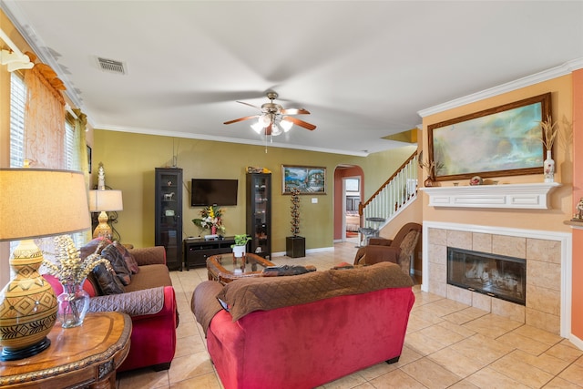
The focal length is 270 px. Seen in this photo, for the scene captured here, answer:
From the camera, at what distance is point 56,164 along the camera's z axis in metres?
2.57

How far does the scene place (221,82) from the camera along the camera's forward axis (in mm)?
3039

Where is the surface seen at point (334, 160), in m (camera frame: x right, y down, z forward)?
(1.16, -0.91, 7.32)

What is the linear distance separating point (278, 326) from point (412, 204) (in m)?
4.18

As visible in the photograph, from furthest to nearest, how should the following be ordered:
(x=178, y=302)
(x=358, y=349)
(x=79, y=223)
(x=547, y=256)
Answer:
1. (x=178, y=302)
2. (x=547, y=256)
3. (x=358, y=349)
4. (x=79, y=223)

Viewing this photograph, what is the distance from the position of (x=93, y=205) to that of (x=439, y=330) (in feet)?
15.1

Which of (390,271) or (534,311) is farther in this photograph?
(534,311)

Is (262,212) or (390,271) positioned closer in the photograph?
(390,271)

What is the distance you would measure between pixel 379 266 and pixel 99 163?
16.3 ft

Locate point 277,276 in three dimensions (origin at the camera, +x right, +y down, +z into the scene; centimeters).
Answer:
(-10, 57, 188)

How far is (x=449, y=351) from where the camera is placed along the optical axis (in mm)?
2514

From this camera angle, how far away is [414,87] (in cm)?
320

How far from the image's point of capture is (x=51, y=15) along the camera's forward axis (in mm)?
1952

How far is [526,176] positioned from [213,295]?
11.4 feet

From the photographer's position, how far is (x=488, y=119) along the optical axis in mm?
3332

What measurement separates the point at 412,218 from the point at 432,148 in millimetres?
1589

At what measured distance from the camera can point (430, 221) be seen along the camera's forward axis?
4.06 meters

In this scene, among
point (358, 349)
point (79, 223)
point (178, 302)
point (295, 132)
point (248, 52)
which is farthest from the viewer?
point (295, 132)

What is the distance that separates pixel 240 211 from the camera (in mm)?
6000

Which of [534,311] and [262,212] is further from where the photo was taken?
[262,212]

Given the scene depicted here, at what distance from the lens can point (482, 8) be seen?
187 cm

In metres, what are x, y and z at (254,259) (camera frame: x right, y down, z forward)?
(-0.53, 0.92, 3.88)

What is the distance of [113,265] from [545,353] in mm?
4121
